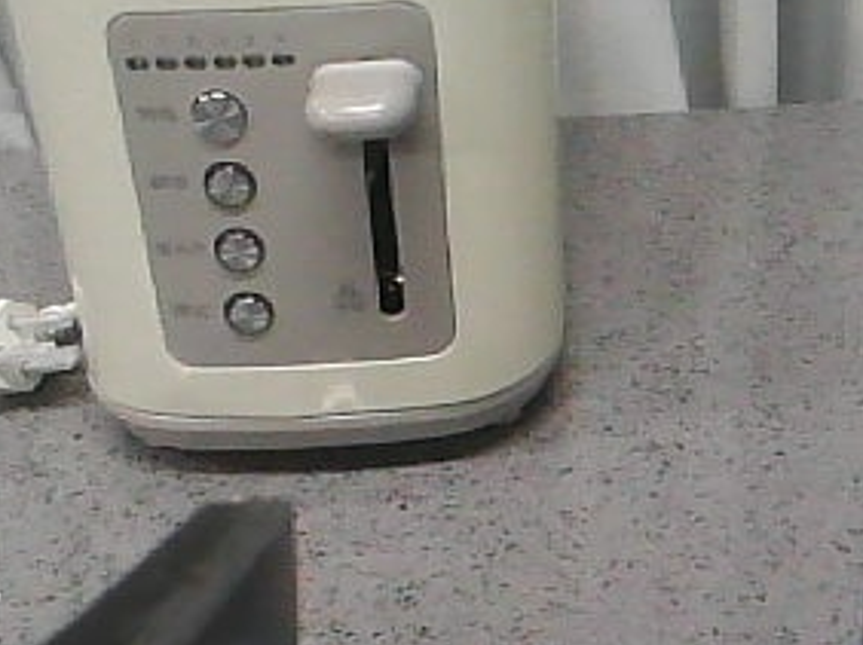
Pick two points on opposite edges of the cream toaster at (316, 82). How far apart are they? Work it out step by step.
True span ≈ 14.2 cm
Edges: (28, 92), (555, 75)
Span in the image = √((555 − 28)² + (92 − 75)²) = 527 px
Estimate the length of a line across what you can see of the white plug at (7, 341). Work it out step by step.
True span ≈ 3.0 cm
Edges: (7, 301), (7, 392)
Span in the image = 392 − 301 = 91 px
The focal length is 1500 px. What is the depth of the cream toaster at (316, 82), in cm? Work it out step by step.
Depth = focal length × true span / span in the image = 1500 × 14.2 / 527 = 40.4 cm
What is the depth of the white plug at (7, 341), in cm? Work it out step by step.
Depth = focal length × true span / span in the image = 1500 × 3.0 / 91 = 49.5 cm
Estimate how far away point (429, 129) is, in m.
0.40
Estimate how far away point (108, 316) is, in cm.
43.4
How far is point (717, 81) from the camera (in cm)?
69.1
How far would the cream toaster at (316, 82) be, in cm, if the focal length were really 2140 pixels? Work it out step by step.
Depth = focal length × true span / span in the image = 2140 × 14.2 / 527 = 57.7 cm
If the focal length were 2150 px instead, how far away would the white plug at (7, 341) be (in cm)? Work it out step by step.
Depth = focal length × true span / span in the image = 2150 × 3.0 / 91 = 70.9 cm
